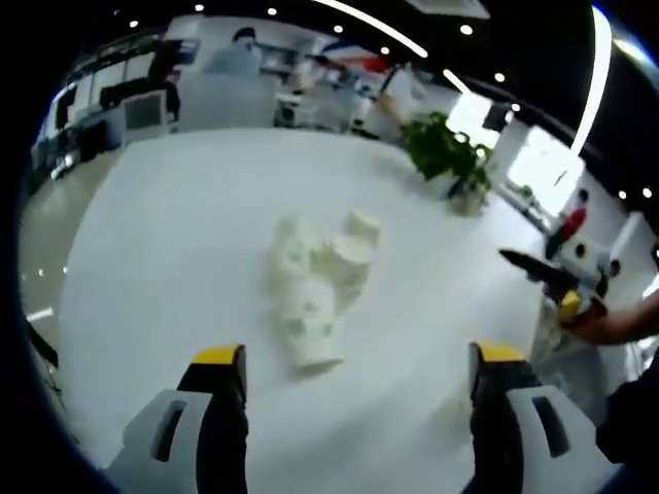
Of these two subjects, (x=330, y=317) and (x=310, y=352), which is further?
(x=330, y=317)

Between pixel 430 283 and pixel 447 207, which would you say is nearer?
pixel 430 283

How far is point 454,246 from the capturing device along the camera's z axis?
1.710 feet

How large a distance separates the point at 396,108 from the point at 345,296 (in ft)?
4.450

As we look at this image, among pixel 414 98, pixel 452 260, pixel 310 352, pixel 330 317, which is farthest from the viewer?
pixel 414 98

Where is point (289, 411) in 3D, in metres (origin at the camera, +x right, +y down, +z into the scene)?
(-0.061, 0.154, 0.166)

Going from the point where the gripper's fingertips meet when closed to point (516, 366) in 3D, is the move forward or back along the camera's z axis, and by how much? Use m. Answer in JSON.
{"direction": "back", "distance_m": 0.061}

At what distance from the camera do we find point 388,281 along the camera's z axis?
13.68 inches

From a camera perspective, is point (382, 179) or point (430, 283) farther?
point (382, 179)

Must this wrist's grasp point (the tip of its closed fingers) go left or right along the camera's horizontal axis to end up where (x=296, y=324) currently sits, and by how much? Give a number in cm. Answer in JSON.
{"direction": "left", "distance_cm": 4.9}

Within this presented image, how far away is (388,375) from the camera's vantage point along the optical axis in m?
0.228

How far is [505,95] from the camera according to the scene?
301.2cm

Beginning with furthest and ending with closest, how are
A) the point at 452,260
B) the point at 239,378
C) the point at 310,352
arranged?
the point at 452,260 → the point at 310,352 → the point at 239,378

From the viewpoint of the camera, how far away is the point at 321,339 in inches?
7.23

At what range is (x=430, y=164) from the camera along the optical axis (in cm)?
67.4

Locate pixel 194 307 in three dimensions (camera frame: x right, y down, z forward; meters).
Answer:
(-0.187, 0.064, 0.204)

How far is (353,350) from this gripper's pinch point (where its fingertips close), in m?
0.133

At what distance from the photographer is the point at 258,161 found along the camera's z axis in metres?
0.532

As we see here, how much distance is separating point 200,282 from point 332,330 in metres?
0.184

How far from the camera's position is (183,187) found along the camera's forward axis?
1.144 feet

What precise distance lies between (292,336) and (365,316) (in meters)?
0.121

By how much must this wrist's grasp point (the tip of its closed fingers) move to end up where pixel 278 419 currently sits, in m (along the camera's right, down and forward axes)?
(-0.068, 0.108, 0.031)

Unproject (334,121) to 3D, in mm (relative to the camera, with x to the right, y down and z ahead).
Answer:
(-210, -1483, 2165)

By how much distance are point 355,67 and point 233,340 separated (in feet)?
18.117

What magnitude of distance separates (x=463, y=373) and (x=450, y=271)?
0.744ft

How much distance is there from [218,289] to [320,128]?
229.3 cm

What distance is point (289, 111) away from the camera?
2133 millimetres
